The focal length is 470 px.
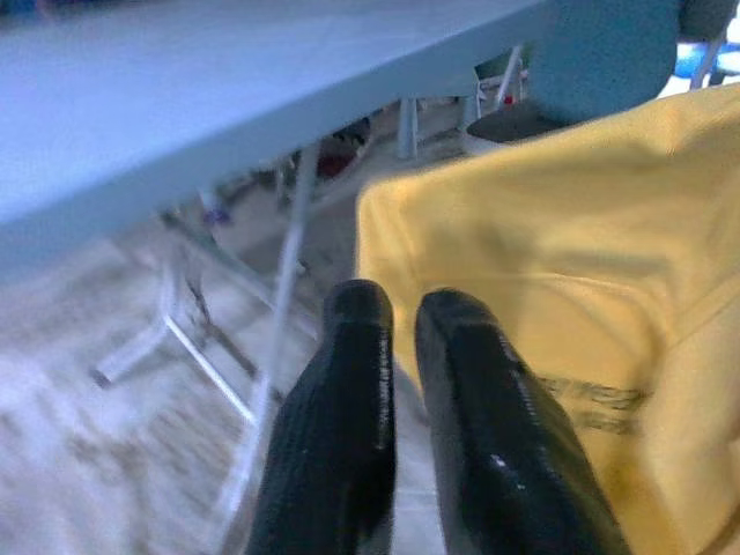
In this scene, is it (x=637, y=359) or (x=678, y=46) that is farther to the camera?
(x=678, y=46)

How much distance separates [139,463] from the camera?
932mm

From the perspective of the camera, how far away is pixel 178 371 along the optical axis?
1.098m

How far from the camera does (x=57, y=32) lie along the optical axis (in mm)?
756

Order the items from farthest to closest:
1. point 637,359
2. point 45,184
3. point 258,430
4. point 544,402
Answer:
point 258,430
point 45,184
point 637,359
point 544,402

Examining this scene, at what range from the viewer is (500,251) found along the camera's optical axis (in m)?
0.142

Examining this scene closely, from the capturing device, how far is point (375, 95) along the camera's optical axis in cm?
43.1

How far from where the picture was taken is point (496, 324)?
0.265 ft

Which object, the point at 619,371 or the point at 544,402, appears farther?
the point at 619,371

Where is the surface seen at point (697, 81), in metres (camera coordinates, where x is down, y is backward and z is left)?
(-0.391, -0.948, -0.651)

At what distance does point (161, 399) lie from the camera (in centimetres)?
104.4

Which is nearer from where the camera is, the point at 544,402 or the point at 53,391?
the point at 544,402

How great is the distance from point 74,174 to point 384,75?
269 mm

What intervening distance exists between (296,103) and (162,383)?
0.901 m

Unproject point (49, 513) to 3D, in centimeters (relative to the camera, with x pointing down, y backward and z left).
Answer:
(44.3, -87.2, 60.4)

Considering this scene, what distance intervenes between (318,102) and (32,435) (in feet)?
3.391

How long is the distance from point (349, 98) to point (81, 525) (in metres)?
0.906

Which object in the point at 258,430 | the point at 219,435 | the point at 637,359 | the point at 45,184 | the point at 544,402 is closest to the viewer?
the point at 544,402

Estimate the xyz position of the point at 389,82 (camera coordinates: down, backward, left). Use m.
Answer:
(-0.180, -0.439, -0.013)

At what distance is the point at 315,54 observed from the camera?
0.483 m

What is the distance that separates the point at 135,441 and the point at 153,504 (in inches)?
6.12

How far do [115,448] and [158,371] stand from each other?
0.193m

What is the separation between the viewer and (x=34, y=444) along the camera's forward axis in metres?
0.984
